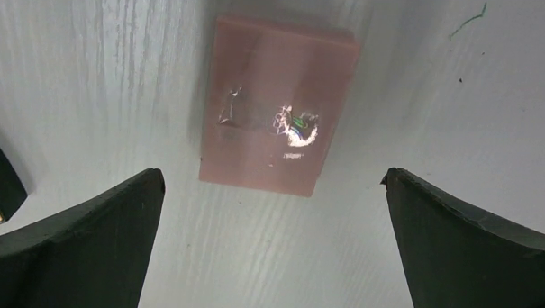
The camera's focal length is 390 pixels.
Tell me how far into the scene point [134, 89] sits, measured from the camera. Maybe 16.0 cm.
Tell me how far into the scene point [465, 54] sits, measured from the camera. Maybe 14.9 cm.
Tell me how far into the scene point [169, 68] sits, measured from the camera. Maybe 15.4 cm.
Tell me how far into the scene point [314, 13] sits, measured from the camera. Maybe 14.1 cm.
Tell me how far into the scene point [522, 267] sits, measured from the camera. Maybe 6.8 cm.
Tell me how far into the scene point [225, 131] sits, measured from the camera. Maybe 16.0 cm.
